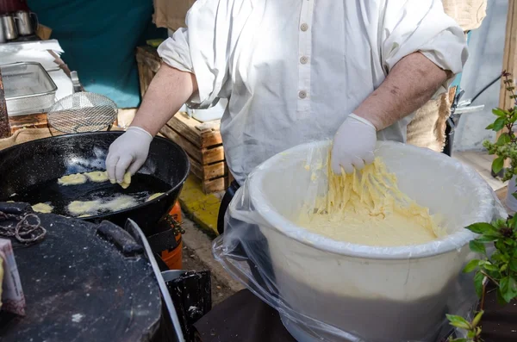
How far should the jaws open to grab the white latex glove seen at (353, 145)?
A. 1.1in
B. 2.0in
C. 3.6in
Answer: C.
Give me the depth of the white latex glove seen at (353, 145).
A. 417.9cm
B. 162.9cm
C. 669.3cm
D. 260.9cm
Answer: B.
